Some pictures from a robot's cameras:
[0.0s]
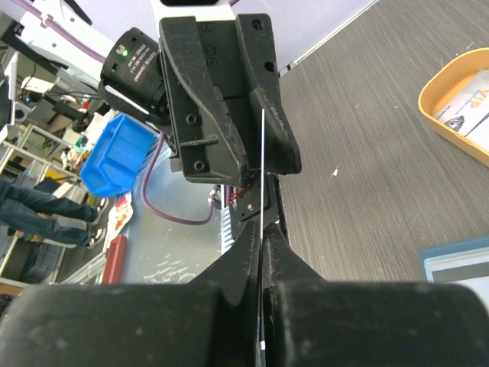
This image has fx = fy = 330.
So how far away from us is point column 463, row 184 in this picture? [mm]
346 millimetres.
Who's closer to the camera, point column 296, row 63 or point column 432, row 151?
Point column 432, row 151.
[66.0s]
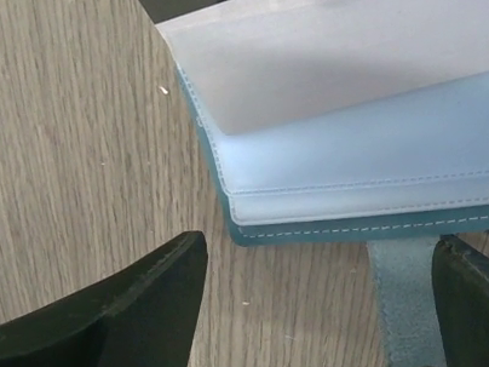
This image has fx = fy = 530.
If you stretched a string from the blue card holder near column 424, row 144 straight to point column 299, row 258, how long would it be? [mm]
59 millimetres.
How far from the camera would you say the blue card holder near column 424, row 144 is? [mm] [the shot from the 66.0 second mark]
123 millimetres.
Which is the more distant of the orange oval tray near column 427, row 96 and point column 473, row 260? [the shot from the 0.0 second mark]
The orange oval tray near column 427, row 96.
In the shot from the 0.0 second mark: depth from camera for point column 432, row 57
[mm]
457 millimetres.
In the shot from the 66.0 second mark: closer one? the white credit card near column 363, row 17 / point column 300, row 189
The white credit card near column 363, row 17.
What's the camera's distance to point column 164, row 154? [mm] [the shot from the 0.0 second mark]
963 millimetres.
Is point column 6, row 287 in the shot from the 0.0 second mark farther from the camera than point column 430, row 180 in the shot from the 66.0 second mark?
Yes.
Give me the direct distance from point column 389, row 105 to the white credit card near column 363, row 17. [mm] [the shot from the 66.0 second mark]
23 millimetres.
